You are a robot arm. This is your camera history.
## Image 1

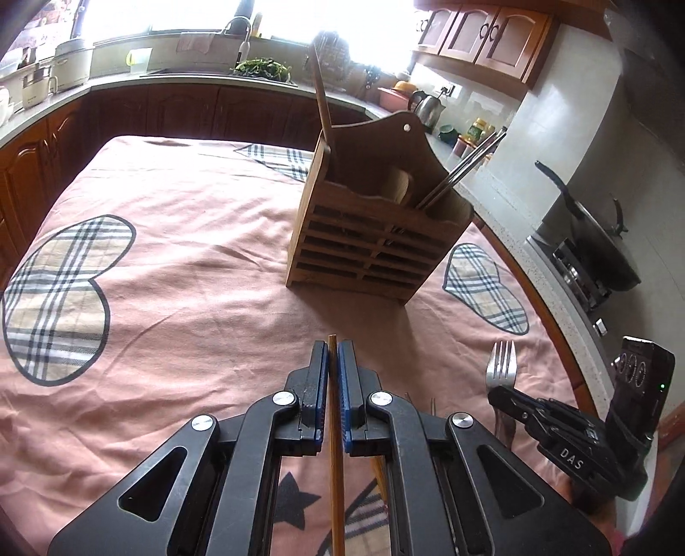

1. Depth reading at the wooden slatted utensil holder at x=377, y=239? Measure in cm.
22.5 cm
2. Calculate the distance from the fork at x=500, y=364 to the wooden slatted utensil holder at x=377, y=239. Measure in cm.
15.3 cm
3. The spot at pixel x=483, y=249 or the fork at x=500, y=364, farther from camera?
the spot at pixel x=483, y=249
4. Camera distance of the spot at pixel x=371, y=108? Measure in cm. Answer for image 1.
116.5 cm
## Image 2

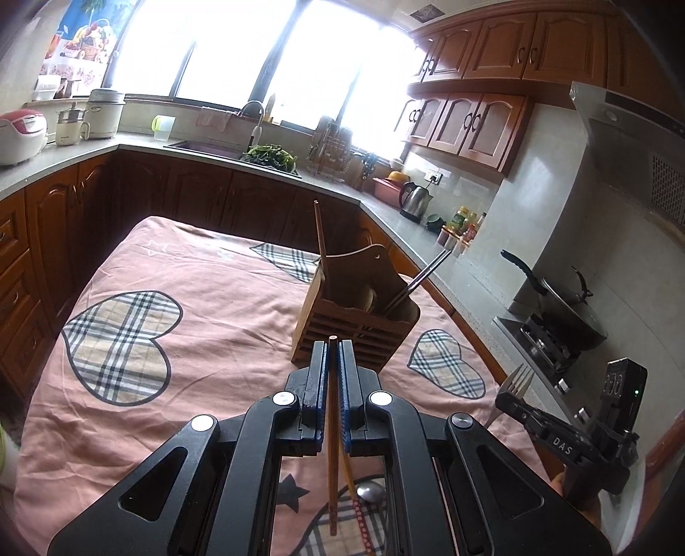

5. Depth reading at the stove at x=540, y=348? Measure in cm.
60.2 cm
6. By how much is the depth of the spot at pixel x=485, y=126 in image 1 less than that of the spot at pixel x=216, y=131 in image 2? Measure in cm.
46.5 cm
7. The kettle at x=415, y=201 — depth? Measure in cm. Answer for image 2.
153.2 cm
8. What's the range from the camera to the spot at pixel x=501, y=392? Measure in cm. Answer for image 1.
16.4 cm
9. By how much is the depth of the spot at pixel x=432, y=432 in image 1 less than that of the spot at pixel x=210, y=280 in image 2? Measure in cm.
38.1 cm
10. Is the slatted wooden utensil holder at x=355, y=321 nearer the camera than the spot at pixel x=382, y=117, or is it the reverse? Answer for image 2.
the slatted wooden utensil holder at x=355, y=321
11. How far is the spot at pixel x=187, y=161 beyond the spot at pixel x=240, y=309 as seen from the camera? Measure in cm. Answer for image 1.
13.9 cm
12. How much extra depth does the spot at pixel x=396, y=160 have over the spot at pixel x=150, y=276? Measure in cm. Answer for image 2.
158.5 cm
